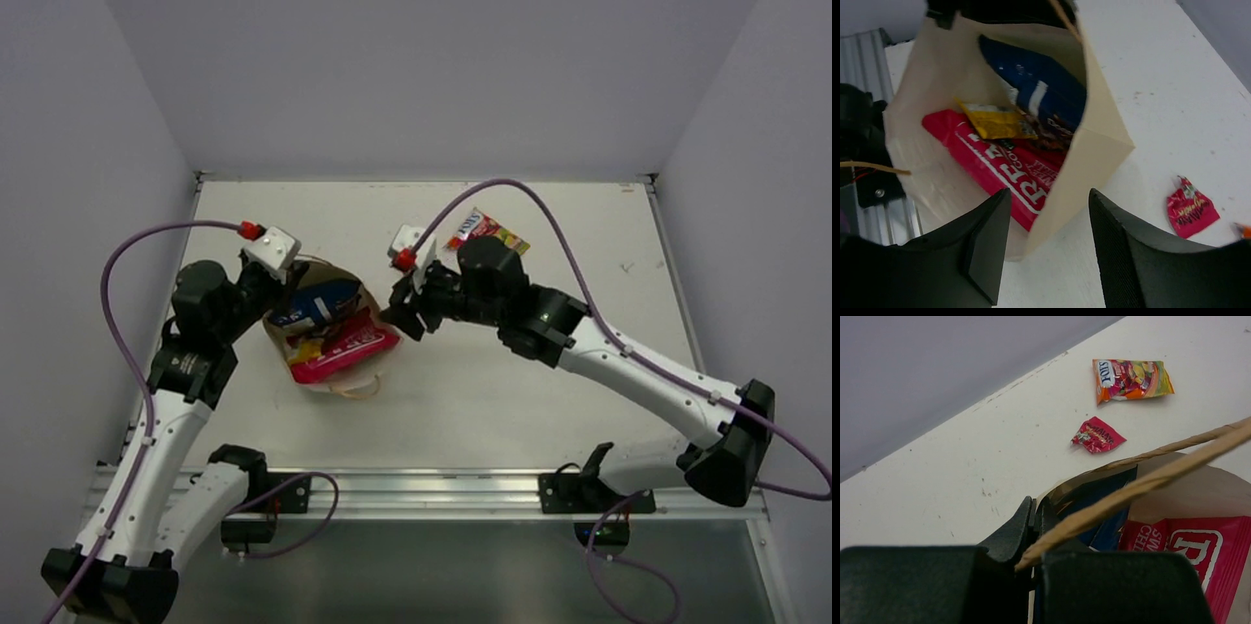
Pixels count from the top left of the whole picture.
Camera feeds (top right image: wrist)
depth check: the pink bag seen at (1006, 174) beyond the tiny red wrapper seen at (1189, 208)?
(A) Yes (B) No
(B) No
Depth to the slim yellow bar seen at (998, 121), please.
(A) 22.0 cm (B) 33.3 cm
(B) 33.3 cm
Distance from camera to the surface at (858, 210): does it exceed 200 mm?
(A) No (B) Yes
(B) Yes
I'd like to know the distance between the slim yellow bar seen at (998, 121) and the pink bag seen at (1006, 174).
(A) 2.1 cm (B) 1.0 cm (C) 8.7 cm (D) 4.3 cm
(C) 8.7 cm
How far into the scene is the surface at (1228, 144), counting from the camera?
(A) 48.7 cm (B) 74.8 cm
(A) 48.7 cm
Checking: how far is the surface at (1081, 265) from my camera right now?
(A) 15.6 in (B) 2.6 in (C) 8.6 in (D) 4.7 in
(A) 15.6 in
